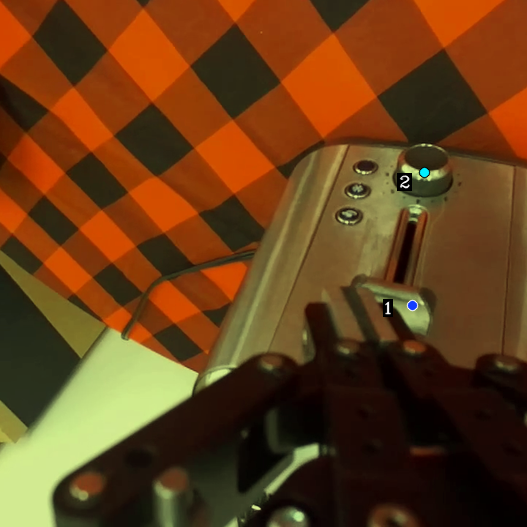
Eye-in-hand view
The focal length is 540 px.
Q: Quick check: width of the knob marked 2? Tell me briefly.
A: Around 2.6 centimeters across.
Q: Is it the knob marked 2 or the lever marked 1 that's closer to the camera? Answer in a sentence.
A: Pretty sure it's the lever.
